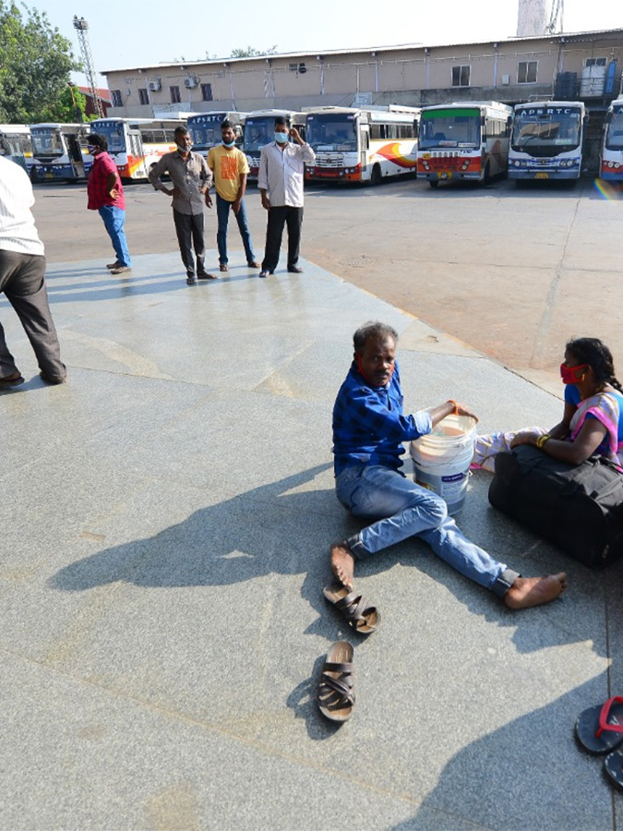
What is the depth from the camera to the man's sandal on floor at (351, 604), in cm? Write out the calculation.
Edges: (326, 586), (376, 628)
True size parallel to the image plane ≈ 25.3 cm
Size in pixels = √((376 - 326)² + (628 - 586)²) = 65 px
Focal length ≈ 600 px
Depth = focal length · true size / size in pixels = 600 · 25.3 / 65 = 233.5 cm
